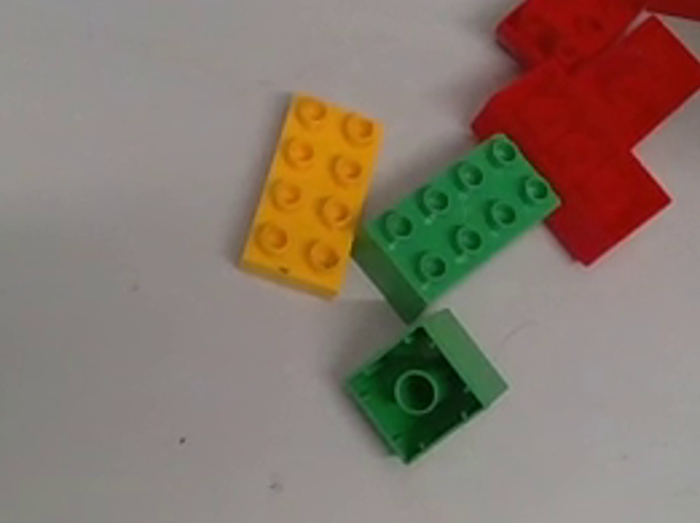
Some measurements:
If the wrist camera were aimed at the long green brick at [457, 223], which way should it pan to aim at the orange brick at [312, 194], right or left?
Left.

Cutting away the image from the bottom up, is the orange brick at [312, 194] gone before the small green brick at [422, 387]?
No.

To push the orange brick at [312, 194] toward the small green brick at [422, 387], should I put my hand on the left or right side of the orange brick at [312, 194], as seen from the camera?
Left.

